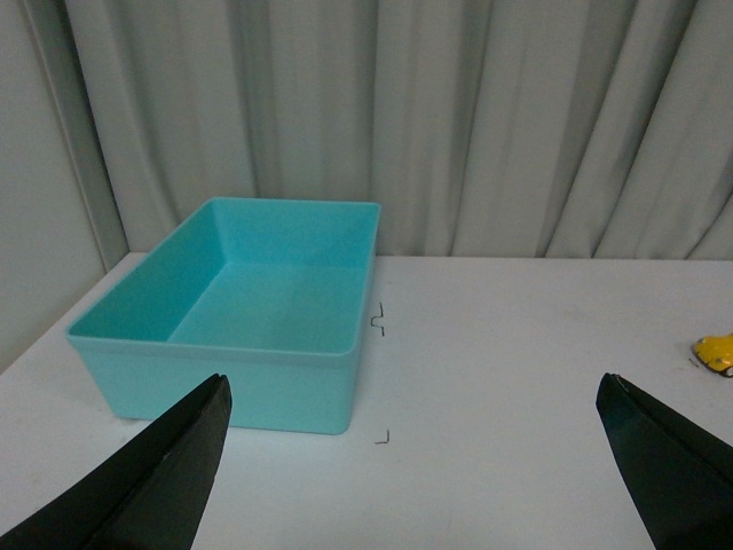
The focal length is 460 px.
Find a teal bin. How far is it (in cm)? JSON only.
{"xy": [253, 295], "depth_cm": 59.3}
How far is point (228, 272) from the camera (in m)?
0.644
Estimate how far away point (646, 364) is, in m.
0.498
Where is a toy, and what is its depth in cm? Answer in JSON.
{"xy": [711, 350], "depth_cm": 49.1}
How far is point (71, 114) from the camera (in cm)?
54.7
